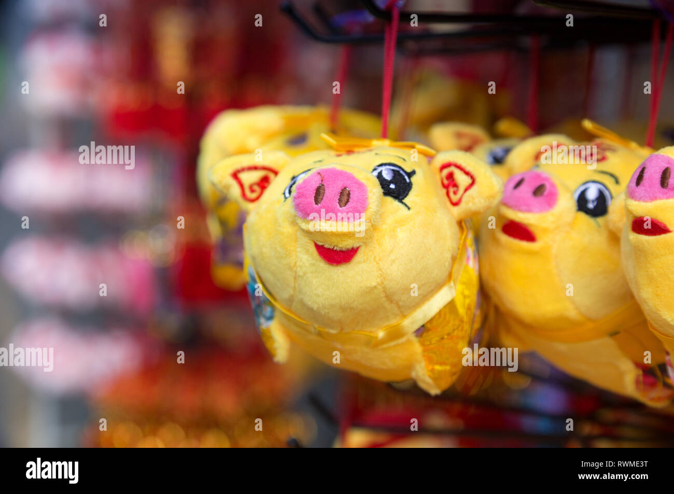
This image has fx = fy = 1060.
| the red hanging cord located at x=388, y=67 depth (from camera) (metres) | 0.385 |
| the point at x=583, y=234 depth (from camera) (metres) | 0.370 |
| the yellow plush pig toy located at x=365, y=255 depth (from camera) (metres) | 0.346 |
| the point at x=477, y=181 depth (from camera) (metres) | 0.361 |
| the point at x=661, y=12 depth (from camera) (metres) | 0.387 |
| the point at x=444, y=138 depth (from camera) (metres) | 0.444 |
